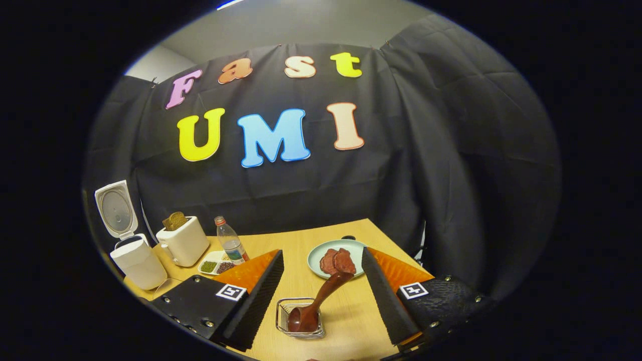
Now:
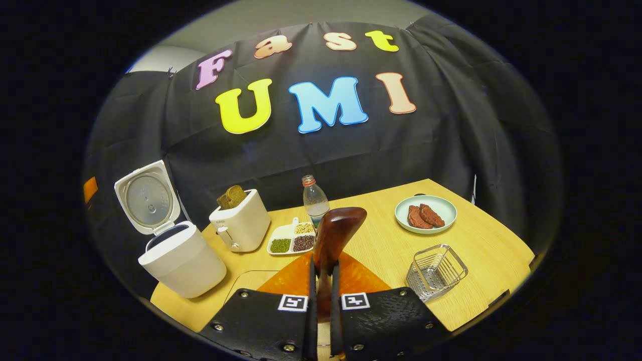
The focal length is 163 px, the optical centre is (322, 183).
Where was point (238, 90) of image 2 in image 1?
[196, 117]
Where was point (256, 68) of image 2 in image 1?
[216, 95]
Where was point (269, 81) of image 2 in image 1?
[222, 111]
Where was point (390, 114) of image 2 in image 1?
[335, 150]
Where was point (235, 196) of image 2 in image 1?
[177, 221]
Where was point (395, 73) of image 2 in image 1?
[349, 104]
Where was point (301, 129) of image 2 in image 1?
[243, 163]
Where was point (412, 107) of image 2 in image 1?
[359, 142]
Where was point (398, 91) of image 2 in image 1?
[347, 124]
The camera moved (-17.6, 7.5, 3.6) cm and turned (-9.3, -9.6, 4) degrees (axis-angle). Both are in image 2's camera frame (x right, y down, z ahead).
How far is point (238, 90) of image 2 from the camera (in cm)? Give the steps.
Same point in image 1: (196, 117)
Lens distortion: too large to triangulate
Depth by eye: about 64.1 cm
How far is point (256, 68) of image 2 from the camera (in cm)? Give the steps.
Same point in image 1: (216, 95)
Lens distortion: too large to triangulate
Depth by eye: about 61.7 cm
